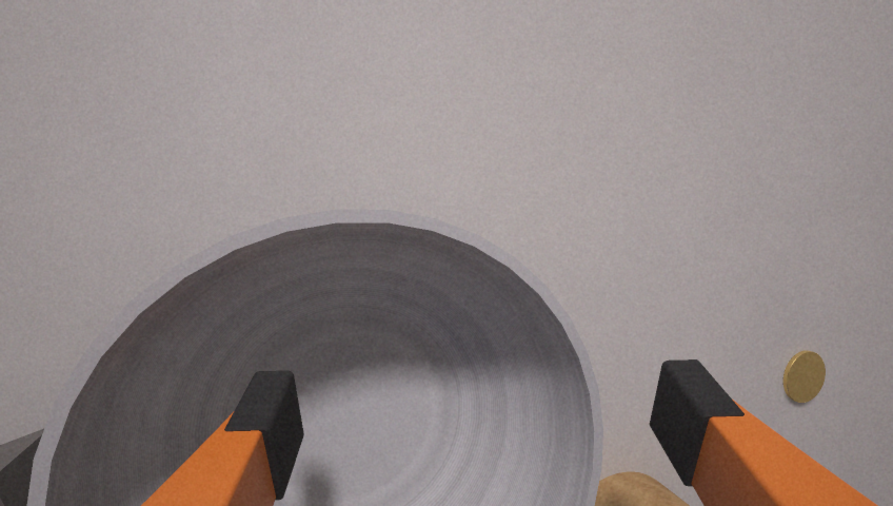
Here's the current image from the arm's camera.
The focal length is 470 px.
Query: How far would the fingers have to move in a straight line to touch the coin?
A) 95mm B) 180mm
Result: B
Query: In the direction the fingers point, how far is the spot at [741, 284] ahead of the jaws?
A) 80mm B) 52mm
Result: A
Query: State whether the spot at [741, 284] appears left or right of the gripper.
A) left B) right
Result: B
